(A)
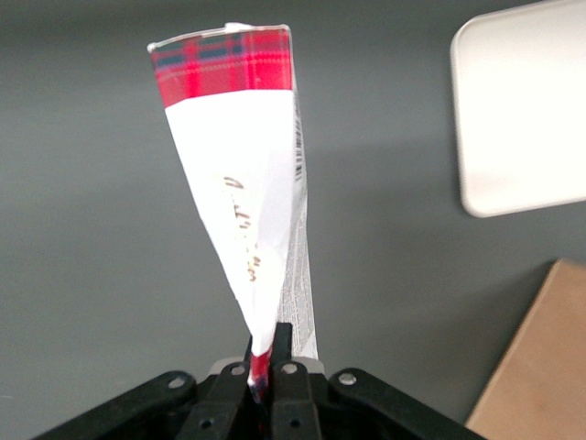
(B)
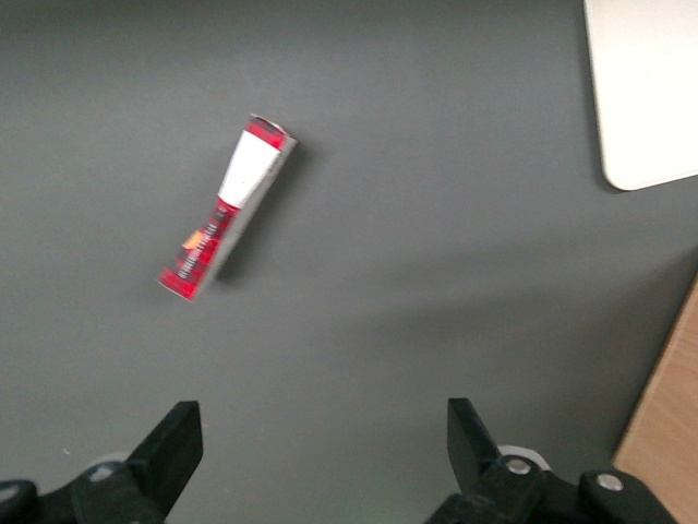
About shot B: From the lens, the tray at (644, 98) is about 51.8 centimeters away.
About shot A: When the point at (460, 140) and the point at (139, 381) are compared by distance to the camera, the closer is the point at (460, 140).
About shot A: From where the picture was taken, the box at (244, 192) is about 12.6 centimeters away.
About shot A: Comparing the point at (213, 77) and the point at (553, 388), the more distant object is the point at (553, 388).
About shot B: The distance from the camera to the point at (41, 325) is 58.1 centimeters.
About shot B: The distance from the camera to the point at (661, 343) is 59.4 centimeters.
